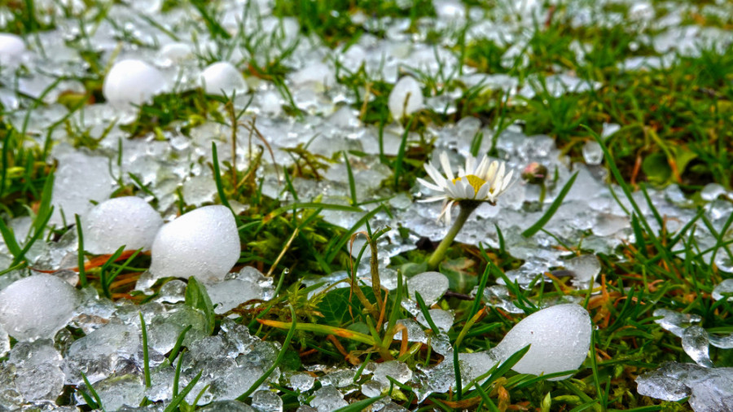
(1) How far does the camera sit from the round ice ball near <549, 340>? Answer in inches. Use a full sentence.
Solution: In camera coordinates, the round ice ball near <549, 340> has a depth of 5.8 in.
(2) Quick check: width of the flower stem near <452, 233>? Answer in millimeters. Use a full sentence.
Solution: The breadth of the flower stem near <452, 233> is about 2 mm.
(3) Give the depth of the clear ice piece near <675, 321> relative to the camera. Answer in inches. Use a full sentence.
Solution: The distance from the camera to the clear ice piece near <675, 321> is 6.4 in.
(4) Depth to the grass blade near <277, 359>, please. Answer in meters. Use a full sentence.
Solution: From the viewpoint of this photo, the grass blade near <277, 359> is 0.143 m away.
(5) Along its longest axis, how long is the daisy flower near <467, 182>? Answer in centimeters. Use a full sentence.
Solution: In the real world, the longest dimension of the daisy flower near <467, 182> is about 2.1 cm.
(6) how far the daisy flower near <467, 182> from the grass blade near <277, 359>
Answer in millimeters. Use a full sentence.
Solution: A string stretched from the daisy flower near <467, 182> to the grass blade near <277, 359> would measure 56 mm.
